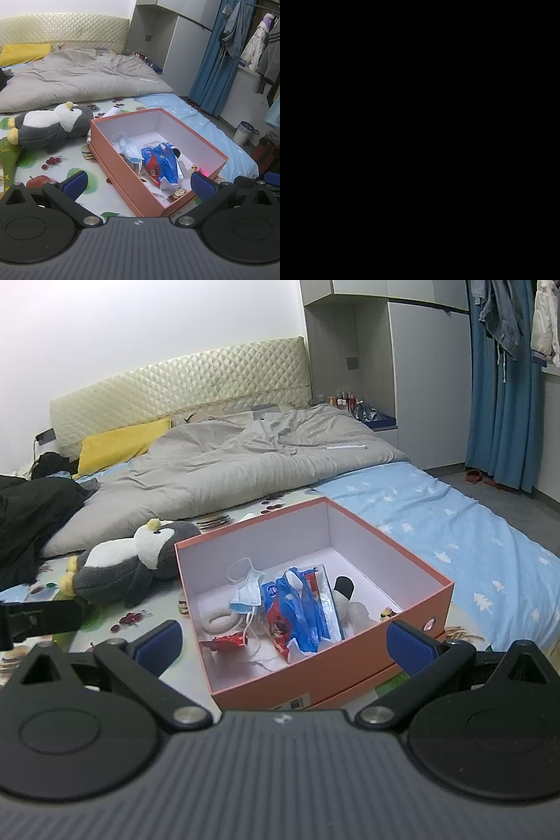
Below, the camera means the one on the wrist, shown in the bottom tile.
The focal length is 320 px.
measured depth of the plush penguin at [129, 564]: 0.592 m
viewer distance to the bedsheet at [473, 555]: 0.573 m
the face mask at [247, 596] camera depth: 0.502 m
depth to the orange box at [314, 659]: 0.306 m
